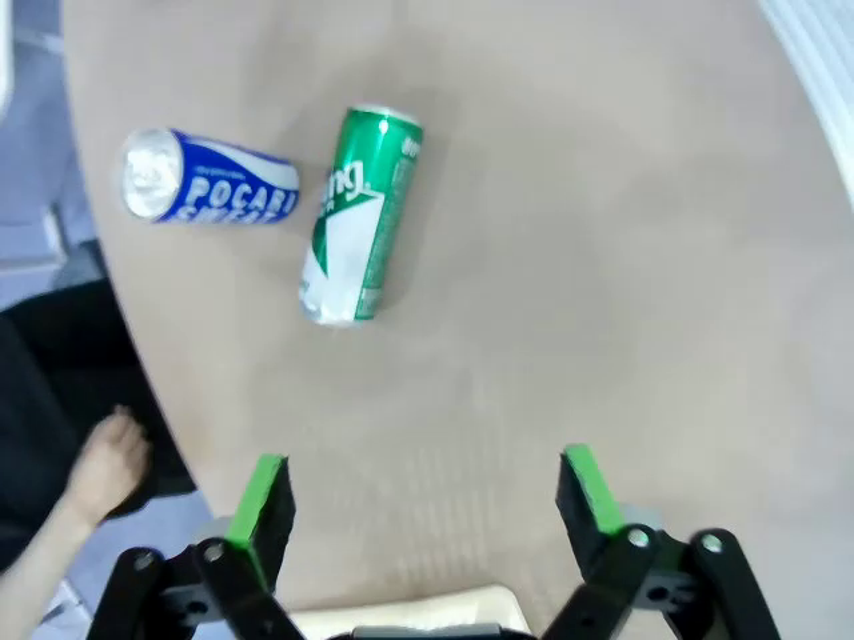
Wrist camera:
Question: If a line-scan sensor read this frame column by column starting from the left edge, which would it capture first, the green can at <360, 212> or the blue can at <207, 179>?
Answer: The blue can.

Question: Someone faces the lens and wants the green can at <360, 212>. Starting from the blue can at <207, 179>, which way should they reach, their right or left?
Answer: Left.

